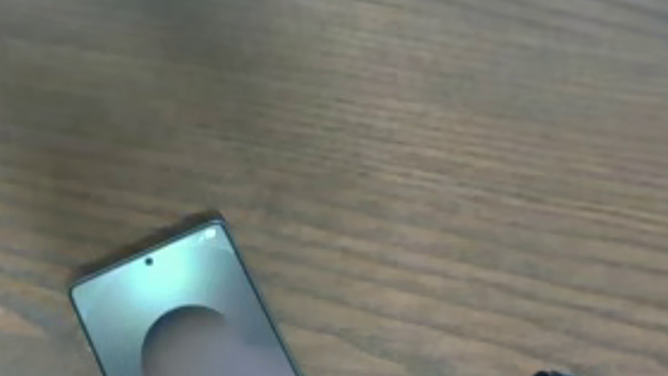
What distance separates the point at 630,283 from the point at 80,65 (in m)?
0.291

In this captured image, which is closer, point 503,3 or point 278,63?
point 278,63

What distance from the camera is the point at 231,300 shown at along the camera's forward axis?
0.344 metres

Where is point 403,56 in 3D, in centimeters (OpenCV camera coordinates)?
(3.4, -7.0, 42.3)

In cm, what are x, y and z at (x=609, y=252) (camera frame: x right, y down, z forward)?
(13.2, 3.1, 42.1)

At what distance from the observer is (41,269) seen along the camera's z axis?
332mm

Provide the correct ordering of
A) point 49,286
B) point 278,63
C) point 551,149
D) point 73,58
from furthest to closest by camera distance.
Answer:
point 551,149 > point 278,63 > point 73,58 > point 49,286

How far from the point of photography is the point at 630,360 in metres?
0.405

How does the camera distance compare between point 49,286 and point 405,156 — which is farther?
point 405,156

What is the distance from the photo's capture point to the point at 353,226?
1.261 feet

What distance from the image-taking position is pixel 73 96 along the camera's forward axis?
361 mm

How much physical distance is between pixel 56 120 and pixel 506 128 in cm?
23.0

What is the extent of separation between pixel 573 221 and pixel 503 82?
0.079 m

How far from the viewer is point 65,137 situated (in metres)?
0.354

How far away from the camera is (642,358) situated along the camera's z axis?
0.408m

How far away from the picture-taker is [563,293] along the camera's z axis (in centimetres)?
40.6

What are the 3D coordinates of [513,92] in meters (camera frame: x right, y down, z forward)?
(0.091, -0.051, 0.435)

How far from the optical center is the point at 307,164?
15.23 inches

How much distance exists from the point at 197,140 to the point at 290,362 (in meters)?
0.113

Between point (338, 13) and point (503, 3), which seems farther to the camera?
point (503, 3)

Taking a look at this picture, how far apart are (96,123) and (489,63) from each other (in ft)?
0.694

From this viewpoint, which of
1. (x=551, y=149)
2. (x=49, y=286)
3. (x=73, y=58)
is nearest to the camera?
(x=49, y=286)

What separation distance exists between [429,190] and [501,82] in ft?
0.254
